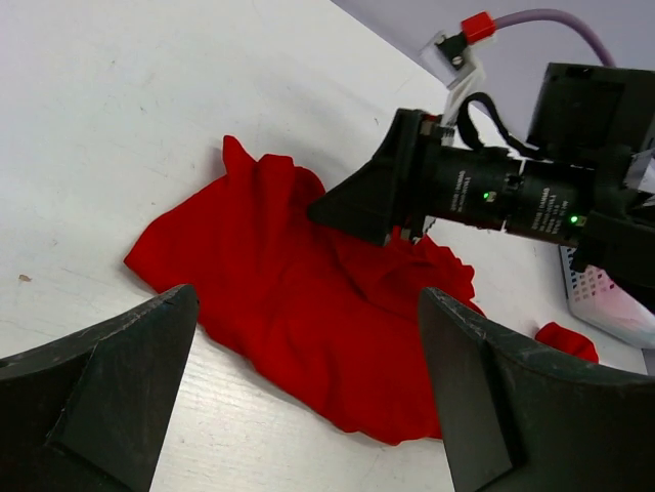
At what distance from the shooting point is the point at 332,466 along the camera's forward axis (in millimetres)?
321

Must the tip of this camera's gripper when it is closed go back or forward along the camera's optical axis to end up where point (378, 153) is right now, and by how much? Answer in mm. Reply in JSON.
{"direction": "forward", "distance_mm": 149}

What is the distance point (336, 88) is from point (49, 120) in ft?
1.026

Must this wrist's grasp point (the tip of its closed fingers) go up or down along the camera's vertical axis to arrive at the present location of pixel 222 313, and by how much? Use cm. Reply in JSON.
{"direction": "down", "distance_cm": 3.2}

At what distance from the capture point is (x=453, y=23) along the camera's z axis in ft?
1.864

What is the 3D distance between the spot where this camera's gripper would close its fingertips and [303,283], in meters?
0.210

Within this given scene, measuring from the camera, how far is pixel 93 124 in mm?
318

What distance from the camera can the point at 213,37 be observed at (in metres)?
0.418

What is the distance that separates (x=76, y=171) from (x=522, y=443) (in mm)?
329

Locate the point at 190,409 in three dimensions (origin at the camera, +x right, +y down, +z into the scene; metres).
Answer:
(-0.091, 0.113, 0.282)

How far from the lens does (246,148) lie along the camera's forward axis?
39.0 centimetres

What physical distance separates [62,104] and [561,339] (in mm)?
578

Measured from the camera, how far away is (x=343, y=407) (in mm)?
329

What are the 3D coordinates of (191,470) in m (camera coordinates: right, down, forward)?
(-0.086, 0.149, 0.269)

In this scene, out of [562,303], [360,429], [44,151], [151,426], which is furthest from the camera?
[562,303]

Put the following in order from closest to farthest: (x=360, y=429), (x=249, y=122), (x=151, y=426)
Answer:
(x=151, y=426) → (x=360, y=429) → (x=249, y=122)

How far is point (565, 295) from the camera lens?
0.606 metres

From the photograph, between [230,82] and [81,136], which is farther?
[230,82]

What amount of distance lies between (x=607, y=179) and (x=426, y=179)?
112mm

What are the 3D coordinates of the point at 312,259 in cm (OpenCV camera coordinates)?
(-0.7, 0.9, 37.3)

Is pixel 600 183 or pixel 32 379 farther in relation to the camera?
pixel 600 183

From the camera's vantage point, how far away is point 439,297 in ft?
0.414

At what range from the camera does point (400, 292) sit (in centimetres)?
39.0

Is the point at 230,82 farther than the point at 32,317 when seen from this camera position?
Yes

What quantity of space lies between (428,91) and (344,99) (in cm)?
18.5

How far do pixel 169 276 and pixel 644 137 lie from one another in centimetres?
32.5

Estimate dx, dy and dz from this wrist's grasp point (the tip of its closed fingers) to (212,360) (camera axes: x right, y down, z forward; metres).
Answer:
(-0.076, 0.066, 0.152)
